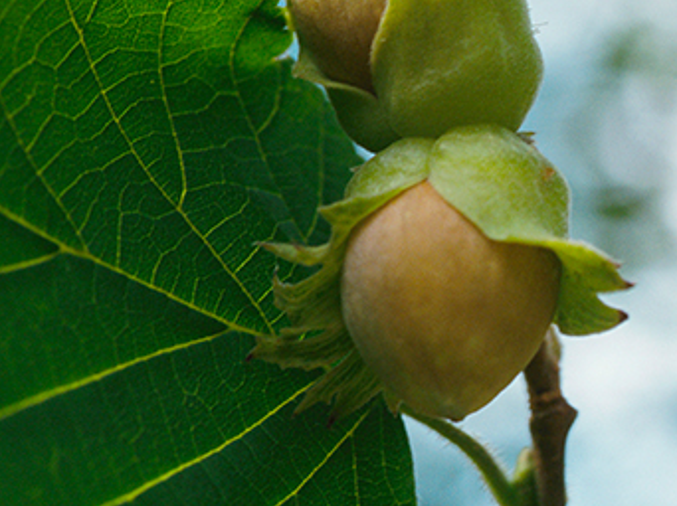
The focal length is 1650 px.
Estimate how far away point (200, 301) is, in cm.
13.8
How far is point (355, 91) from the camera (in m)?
0.132
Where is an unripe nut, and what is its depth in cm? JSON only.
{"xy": [444, 303], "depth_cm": 11.9}
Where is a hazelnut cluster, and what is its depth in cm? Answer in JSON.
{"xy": [434, 147], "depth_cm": 12.7}
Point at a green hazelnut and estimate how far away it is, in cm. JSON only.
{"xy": [438, 275], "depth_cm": 11.9}
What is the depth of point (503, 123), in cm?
13.1
